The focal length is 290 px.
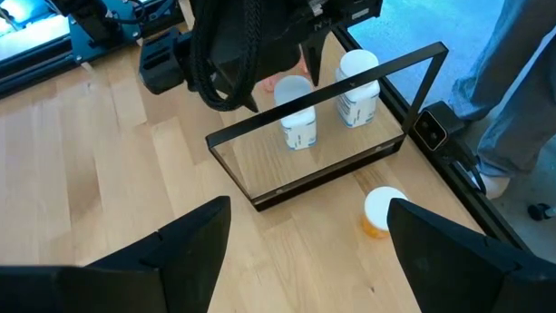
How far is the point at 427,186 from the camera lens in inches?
14.26

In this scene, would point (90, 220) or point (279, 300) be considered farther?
point (90, 220)

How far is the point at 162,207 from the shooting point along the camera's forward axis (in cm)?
40.2

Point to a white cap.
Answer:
[382, 211]

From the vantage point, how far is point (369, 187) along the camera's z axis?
37.2 cm

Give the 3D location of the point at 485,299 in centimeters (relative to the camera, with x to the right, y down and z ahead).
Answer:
(4.4, 3.0, 6.0)

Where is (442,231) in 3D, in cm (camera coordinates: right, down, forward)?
(4.3, 2.0, 7.5)

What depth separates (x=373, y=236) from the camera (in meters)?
0.337

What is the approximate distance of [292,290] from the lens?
0.331 m

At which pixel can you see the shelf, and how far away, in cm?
(303, 159), 35.3 cm

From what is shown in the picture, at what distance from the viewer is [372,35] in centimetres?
157.0

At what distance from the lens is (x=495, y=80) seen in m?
0.945

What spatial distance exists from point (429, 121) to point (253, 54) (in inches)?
10.83

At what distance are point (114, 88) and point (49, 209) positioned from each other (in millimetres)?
220

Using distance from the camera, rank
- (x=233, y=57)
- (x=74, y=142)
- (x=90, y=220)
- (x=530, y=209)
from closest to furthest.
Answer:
(x=233, y=57) < (x=90, y=220) < (x=74, y=142) < (x=530, y=209)

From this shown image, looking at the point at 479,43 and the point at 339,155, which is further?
the point at 479,43

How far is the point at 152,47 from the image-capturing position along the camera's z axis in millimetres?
228

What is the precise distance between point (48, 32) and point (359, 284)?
2.451ft

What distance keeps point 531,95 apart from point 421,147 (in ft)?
2.388
